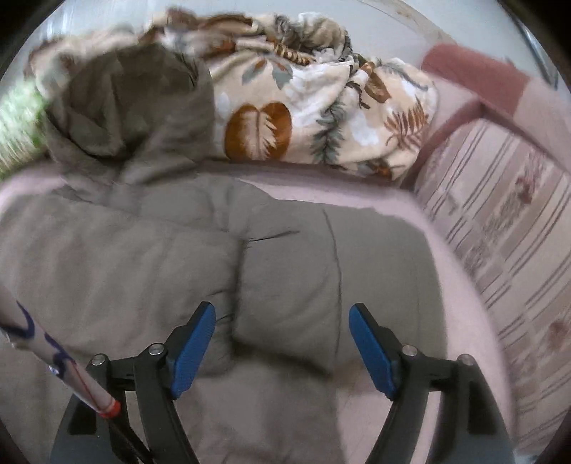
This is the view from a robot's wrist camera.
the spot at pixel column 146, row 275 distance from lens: 168 mm
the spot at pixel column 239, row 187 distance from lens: 287 mm
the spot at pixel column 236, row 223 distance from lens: 243 mm
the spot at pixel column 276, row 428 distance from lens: 116 mm
